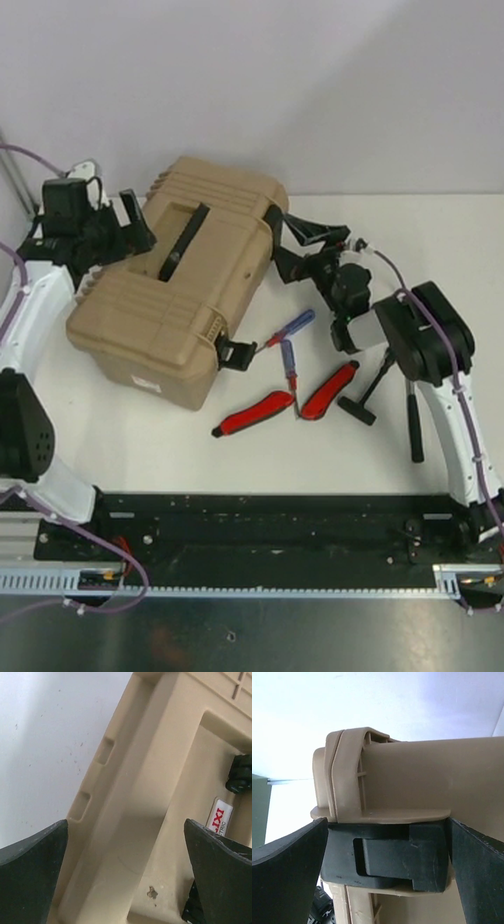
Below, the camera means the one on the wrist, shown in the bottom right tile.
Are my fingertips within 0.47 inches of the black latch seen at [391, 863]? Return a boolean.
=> False
